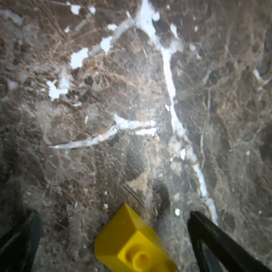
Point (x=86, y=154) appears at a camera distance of 9.7 cm.
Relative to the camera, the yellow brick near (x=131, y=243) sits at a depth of 7.9 cm.
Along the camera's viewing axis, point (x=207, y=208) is 12.7 cm out.
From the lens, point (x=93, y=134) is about 9.7 cm away.
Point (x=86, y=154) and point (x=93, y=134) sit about 1.3 cm from each other.
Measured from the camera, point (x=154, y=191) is 11.3 cm away.
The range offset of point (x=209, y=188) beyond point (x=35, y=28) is 4.3 cm.
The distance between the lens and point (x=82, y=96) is 9.4 cm.
